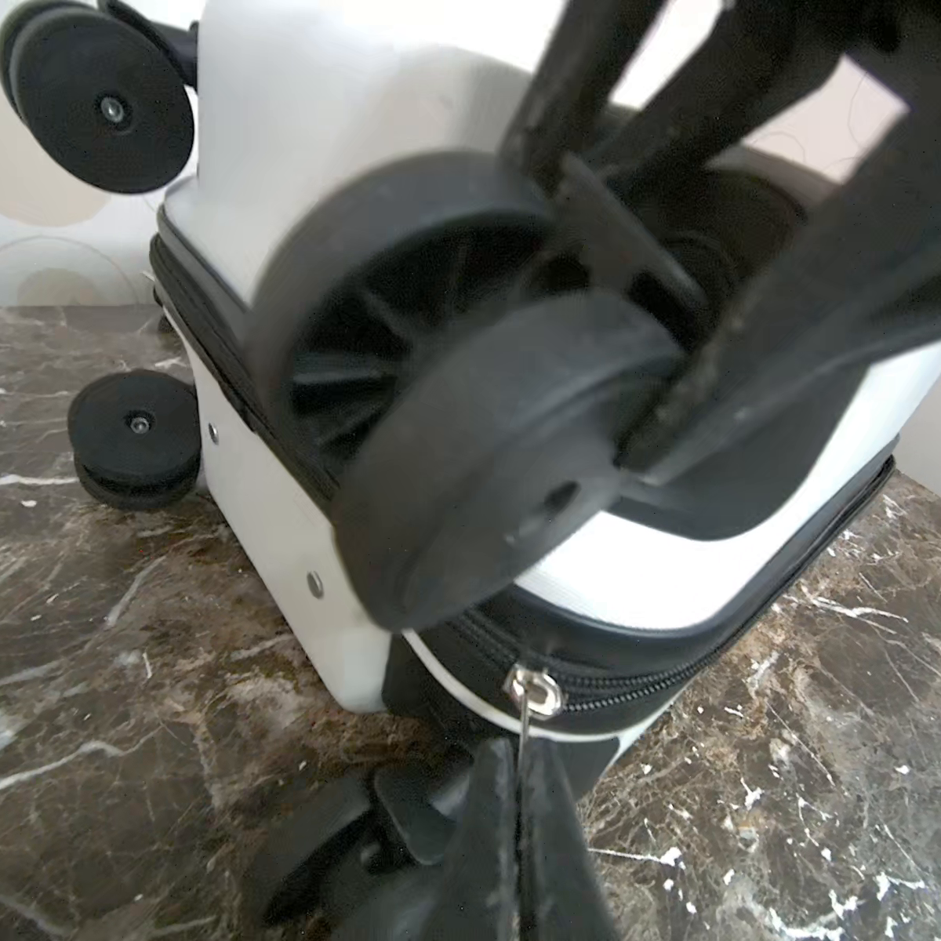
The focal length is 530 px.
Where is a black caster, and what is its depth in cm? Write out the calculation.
Pixel: (135, 416)
Edge pixels: (128, 371), (140, 510)
Size in pixels = sqrt((140 - 128)**2 + (510 - 371)**2) = 140 px
Physical size ~ 6.8 cm
Distance = focal length * physical size / size in pixels = 530 * 6.8 / 140 = 25.7 cm
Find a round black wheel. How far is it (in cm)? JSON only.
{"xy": [98, 89], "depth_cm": 17.4}
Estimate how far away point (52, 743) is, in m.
0.195
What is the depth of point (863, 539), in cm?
46.9
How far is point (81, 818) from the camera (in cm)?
18.1
